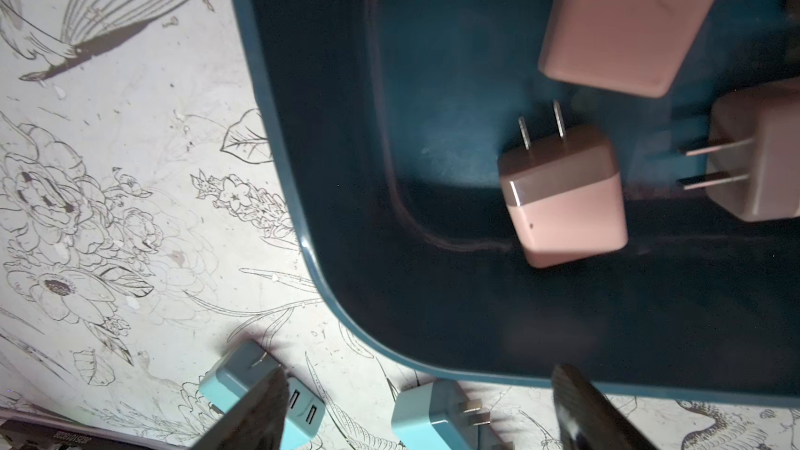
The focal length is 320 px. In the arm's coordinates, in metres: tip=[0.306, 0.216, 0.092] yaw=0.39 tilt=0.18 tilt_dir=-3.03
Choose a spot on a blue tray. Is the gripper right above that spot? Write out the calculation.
Blue tray: at (391, 27)
Going straight down, the gripper lands at: (447, 251)
Offset right in the picture ≈ -0.027 m
Offset up in the picture ≈ 0.094 m
Picture right, in the arm's axes = (cos(yaw), sin(yaw)) = (cos(0.39), sin(0.39)) = (0.925, 0.380)
Picture up, in the arm's axes = (-sin(yaw), cos(yaw)) = (-0.380, 0.925)
Move = offset right * picture right + offset up * picture up = -0.027 * (0.925, 0.380) + 0.094 * (-0.380, 0.925) = (-0.061, 0.077) m
New position = tip + move = (0.306, 0.216) + (-0.061, 0.077) = (0.245, 0.293) m
Length of the move = sqrt((-0.061)^2 + 0.077^2) = 0.098 m
Lined up (within 0.02 m)? 0.098 >= 0.02, so no
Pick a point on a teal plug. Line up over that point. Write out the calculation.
Teal plug: at (247, 364)
Going straight down, the gripper lands at: (447, 251)
Offset right in the picture ≈ -0.134 m
Offset up in the picture ≈ -0.098 m
Picture right, in the arm's axes = (cos(yaw), sin(yaw)) = (cos(0.39), sin(0.39)) = (0.925, 0.380)
Picture up, in the arm's axes = (-sin(yaw), cos(yaw)) = (-0.380, 0.925)
Move = offset right * picture right + offset up * picture up = -0.134 * (0.925, 0.380) + (-0.098) * (-0.380, 0.925) = (-0.087, -0.142) m
New position = tip + move = (0.306, 0.216) + (-0.087, -0.142) = (0.219, 0.074) m
Length of the move = sqrt((-0.087)^2 + (-0.142)^2) = 0.167 m
Lined up before the move (within 0.02 m)? 0.167 >= 0.02, so no
